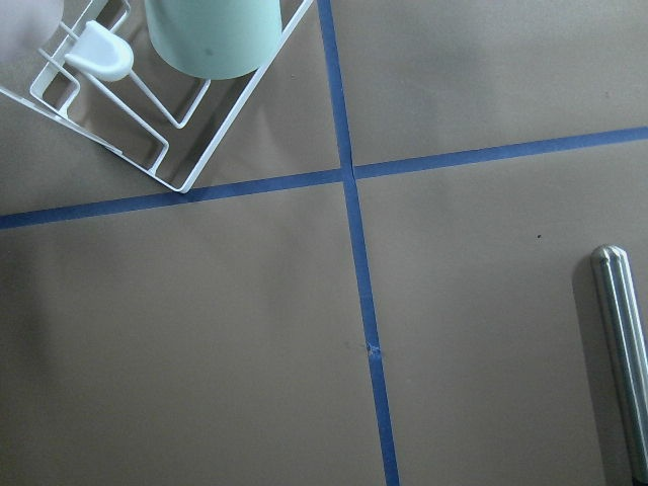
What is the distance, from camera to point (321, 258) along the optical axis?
0.35 m

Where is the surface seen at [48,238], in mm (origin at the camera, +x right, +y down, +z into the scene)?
(-204, -5, 347)

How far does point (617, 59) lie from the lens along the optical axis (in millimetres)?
360

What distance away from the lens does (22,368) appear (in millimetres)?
345

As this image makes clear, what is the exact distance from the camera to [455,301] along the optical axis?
1.165 feet

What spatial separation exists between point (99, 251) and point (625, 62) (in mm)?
424

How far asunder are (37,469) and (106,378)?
8.4 cm

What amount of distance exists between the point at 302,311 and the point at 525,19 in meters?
0.28

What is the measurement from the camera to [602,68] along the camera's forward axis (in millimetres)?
360

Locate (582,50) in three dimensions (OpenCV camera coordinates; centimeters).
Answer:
(19.8, -15.0, 36.0)

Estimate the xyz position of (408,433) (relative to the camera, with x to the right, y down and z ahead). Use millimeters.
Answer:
(63, 141, 353)

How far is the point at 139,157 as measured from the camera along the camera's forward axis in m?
0.35

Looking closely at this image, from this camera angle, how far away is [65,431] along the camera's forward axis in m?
0.34

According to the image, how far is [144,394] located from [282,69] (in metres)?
0.26

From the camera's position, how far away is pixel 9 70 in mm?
347

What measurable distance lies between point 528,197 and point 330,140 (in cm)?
15.6

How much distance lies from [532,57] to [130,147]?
1.019ft

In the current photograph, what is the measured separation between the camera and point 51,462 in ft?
1.13
